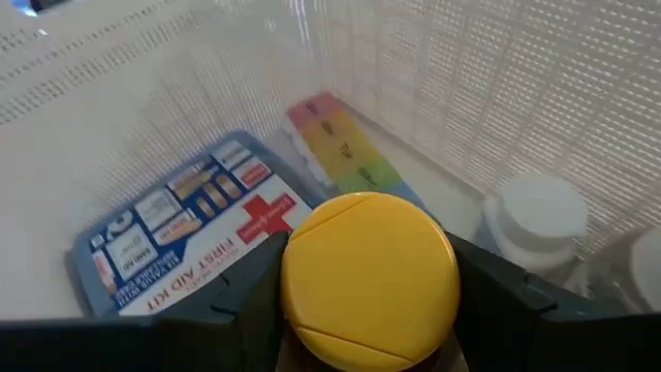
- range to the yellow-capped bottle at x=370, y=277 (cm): 8
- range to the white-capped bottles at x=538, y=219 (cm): 17
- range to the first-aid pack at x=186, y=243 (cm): 22
